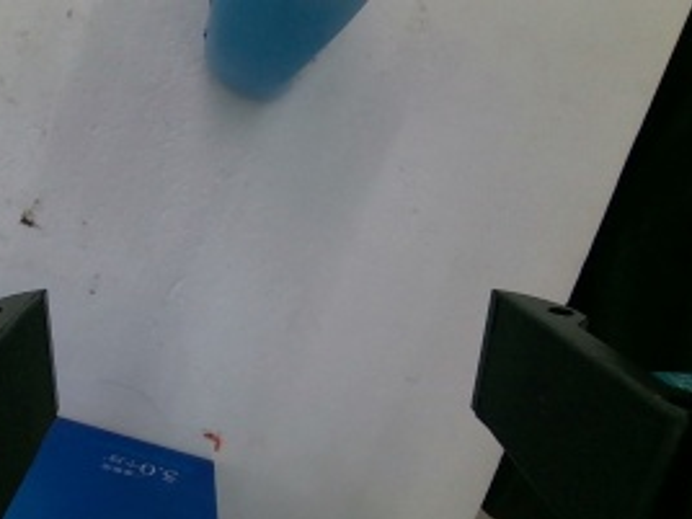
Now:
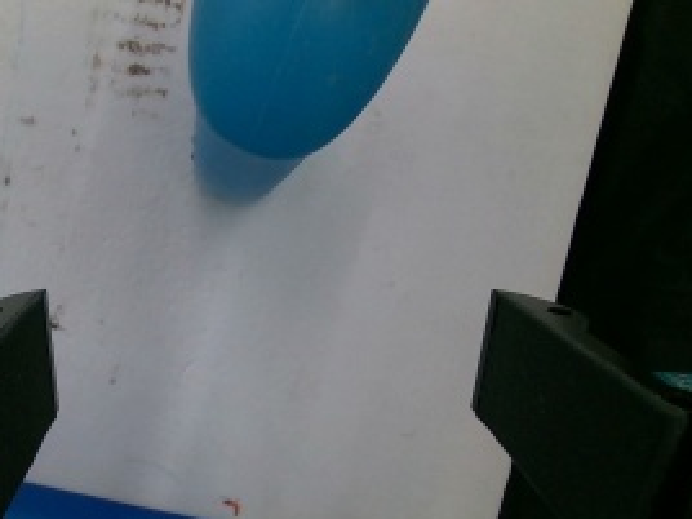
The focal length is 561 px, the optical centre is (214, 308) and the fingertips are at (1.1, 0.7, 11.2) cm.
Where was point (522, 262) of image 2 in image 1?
[561, 202]
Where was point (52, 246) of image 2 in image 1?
[33, 129]
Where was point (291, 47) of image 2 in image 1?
out of view
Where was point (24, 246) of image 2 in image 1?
[0, 126]
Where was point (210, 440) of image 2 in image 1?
[195, 366]
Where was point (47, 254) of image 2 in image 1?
[26, 138]
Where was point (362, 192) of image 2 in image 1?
[394, 100]
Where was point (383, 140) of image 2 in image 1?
[425, 41]
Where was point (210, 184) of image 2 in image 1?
[221, 73]
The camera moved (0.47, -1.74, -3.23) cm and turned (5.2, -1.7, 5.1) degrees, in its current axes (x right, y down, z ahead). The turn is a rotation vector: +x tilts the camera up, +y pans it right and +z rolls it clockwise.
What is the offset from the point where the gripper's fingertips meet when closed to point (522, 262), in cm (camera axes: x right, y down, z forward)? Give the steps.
Match in image 1: (561, 202)
Lens distortion: small
Without the rotation = (561, 202) rotated by (-5.2, 1.7, -5.1) degrees = (570, 221)
Disparity in x = 570 - 522 = 48 px
Pixels from centre = 570 - 214 = 356 px
Depth = (focal length * move right - pixels from centre * move ahead) / disparity = (561 * 0.47 - 356 * (-3.23)) / 48 = (263.67 - (-1149.88)) / 48 = 1413.55 / 48 = 29.4 cm
Right of the camera ~ 16.3 cm
Down from the camera ~ -2.4 cm
Offset = (right, down, depth) - fingertips = (16.3, -2.4, 29.4) - (1.1, 0.7, 11.2) = (15.2, -3.1, 18.2) cm
Between the fingers? no
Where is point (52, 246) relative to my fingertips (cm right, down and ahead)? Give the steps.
Match in image 1: (33, 129)
Lens distortion: small
Without the rotation = (33, 129) rotated by (-5.2, 1.7, -5.1) degrees = (43, 200)
Disparity in y = 200 - 246 = -46 px
Pixels from centre = 200 - 308 = -108 px
Depth = (focal length * move down - pixels from centre * move ahead) / disparity = (561 * (-1.74) - (-108) * (-3.23)) / (-46) = (-976.14 - 348.84) / (-46) = -1324.98 / (-46) = 28.8 cm
Right of the camera = (x - centre x) * depth / focal length = (52 - 214) * 28.8 / 561 = -8.3 cm
Down from the camera = (y - centre y) * depth / focal length = (246 - 308) * 28.8 / 561 = -3.2 cm
Offset = (right, down, depth) - fingertips = (-8.3, -3.2, 28.8) - (1.1, 0.7, 11.2) = (-9.4, -3.9, 17.6) cm
Between the fingers? no
